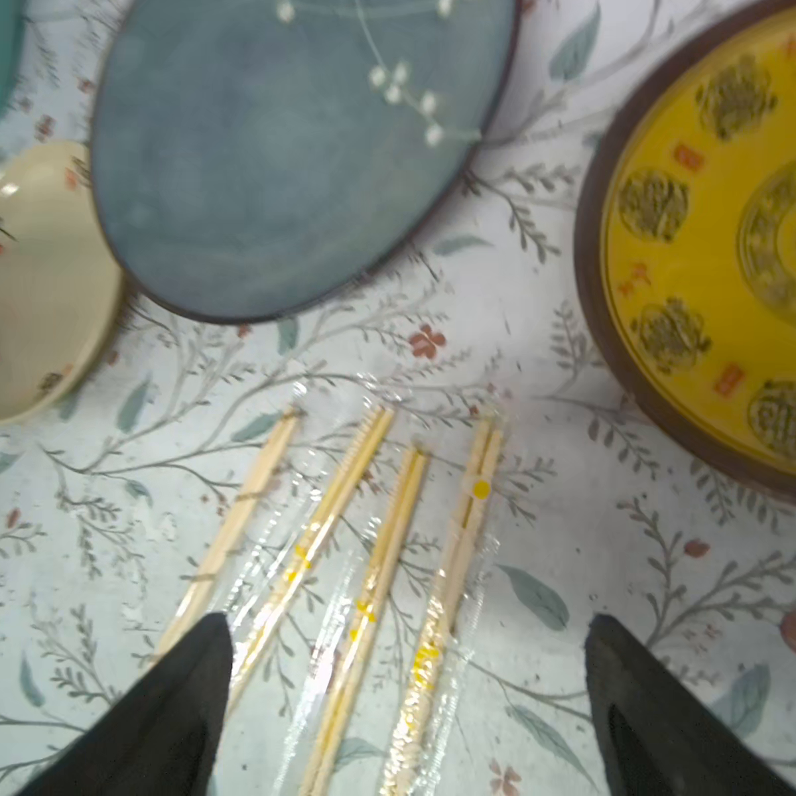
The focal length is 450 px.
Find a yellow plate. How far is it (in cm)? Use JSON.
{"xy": [31, 274], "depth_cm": 26.6}
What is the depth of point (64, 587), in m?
0.22
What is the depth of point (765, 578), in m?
0.13
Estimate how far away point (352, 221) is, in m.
0.18
